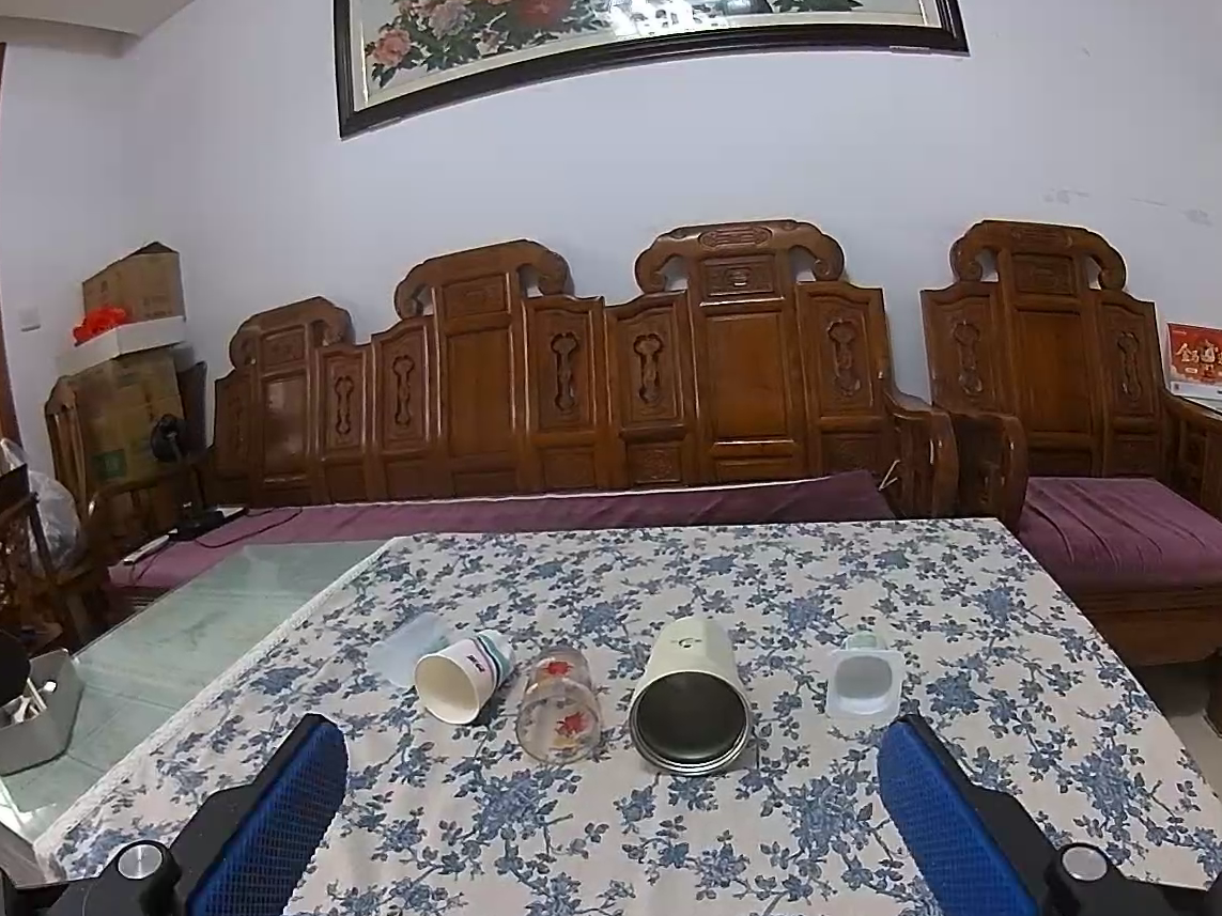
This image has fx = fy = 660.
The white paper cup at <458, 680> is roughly 6.4 centimeters across.
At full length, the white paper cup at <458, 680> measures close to 9.7 centimeters.
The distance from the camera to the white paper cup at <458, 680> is 56.5 centimeters.
